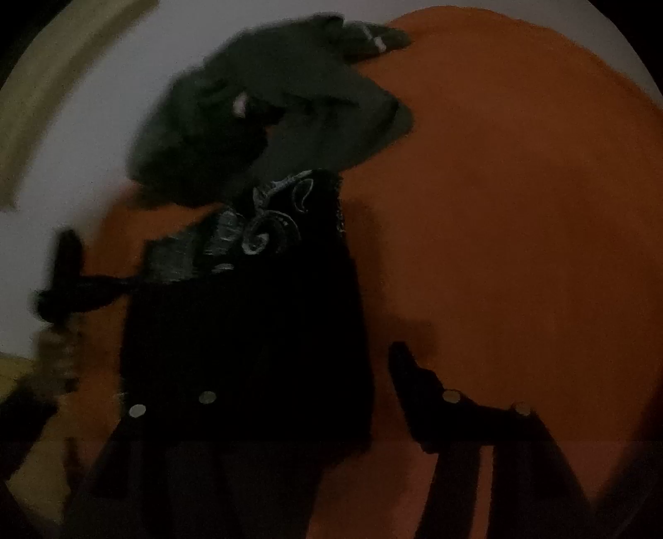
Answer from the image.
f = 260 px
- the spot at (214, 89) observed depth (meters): 0.259
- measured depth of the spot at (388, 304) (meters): 0.166
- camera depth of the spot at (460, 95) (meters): 0.214
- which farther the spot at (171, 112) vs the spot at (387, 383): spot at (171, 112)
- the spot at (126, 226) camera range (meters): 0.387
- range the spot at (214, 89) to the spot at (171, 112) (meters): 0.084
